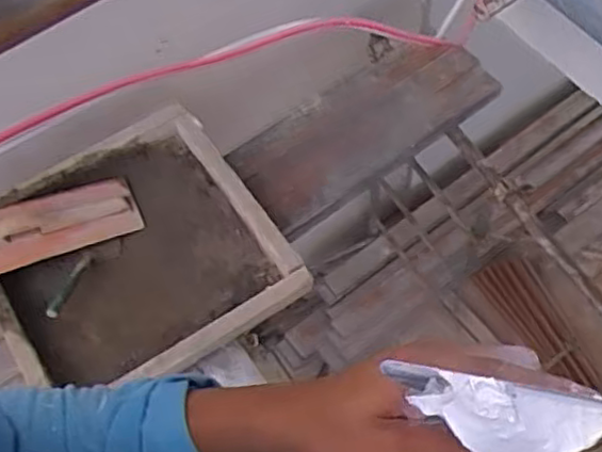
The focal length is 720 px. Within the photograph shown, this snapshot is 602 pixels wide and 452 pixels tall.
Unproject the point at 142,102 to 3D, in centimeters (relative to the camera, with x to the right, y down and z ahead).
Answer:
(-39.7, -30.8, 180.4)

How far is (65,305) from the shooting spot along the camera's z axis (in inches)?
64.17

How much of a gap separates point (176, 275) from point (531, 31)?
1.336 metres

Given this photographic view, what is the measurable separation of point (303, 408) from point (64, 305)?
1.373m

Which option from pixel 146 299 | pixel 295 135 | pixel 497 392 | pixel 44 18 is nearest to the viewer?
pixel 497 392

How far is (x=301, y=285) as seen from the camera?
5.171 ft

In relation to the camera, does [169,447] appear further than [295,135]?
No

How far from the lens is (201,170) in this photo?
1773 mm

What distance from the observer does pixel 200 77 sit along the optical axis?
6.643 feet

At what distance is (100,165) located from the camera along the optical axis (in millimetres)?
1781

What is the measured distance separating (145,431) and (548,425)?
0.240 metres

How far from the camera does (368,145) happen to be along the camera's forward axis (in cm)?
195.7

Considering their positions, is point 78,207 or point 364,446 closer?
point 364,446

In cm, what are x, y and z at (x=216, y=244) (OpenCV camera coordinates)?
(-19.8, 4.4, 169.3)

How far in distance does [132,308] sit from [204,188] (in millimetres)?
340

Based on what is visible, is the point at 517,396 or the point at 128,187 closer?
the point at 517,396

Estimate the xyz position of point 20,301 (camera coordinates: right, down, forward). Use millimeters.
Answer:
(-627, 168, 1624)

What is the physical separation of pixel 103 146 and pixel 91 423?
1.443 meters

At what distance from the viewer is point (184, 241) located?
1.719 meters

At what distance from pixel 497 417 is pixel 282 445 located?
152 millimetres

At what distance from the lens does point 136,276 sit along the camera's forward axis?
65.70 inches

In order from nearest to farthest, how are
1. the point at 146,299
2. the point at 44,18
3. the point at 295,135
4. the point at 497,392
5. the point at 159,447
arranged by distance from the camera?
1. the point at 497,392
2. the point at 44,18
3. the point at 159,447
4. the point at 146,299
5. the point at 295,135

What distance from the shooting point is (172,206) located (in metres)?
1.752
